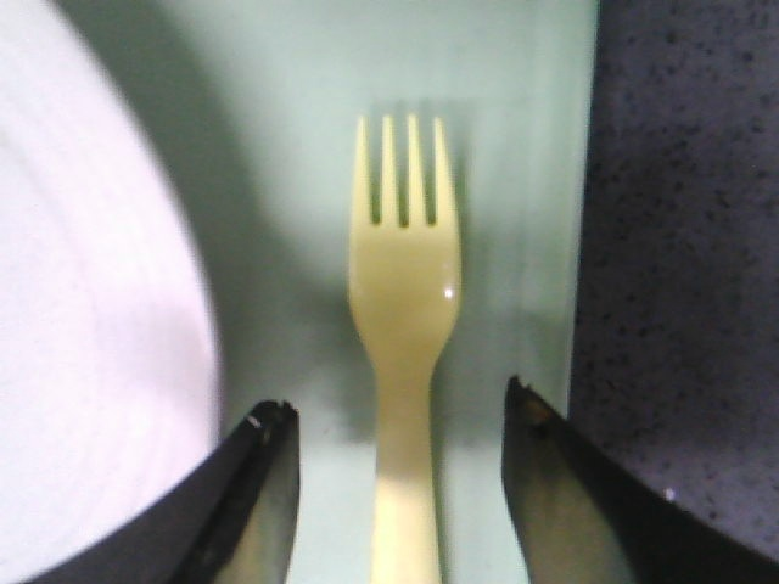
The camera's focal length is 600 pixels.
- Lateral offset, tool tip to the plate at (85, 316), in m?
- 0.076 metres to the left.
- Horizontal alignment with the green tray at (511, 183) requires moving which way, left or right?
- Right.
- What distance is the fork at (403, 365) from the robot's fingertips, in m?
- About 0.026 metres.
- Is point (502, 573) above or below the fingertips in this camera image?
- Below.
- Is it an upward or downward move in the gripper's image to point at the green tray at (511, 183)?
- Up.
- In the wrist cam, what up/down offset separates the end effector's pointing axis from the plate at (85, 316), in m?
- 0.011 metres up.
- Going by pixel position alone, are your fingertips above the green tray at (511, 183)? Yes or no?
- No.
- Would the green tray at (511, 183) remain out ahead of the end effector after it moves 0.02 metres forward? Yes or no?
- Yes.
